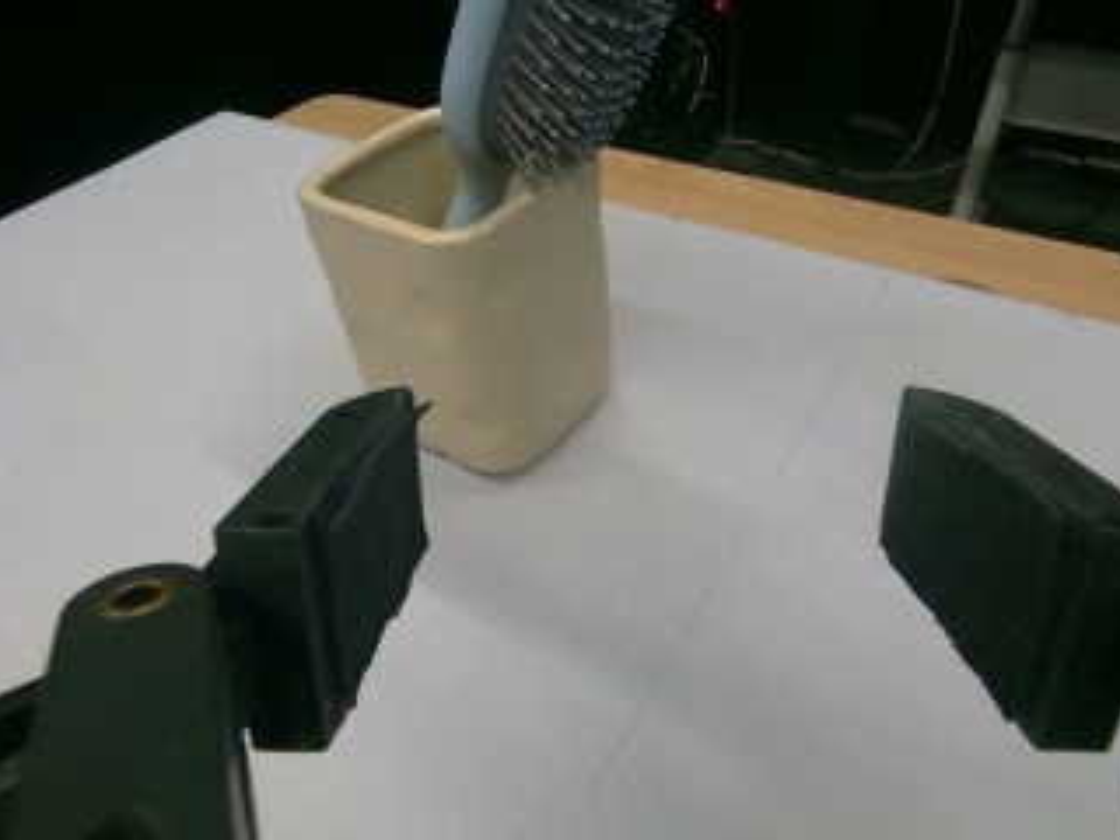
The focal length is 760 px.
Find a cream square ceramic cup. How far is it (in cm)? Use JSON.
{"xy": [474, 306], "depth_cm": 23.2}
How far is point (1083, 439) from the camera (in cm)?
28.6
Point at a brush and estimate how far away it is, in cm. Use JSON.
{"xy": [547, 57], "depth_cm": 20.7}
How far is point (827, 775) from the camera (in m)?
0.206
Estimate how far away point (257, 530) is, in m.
0.068
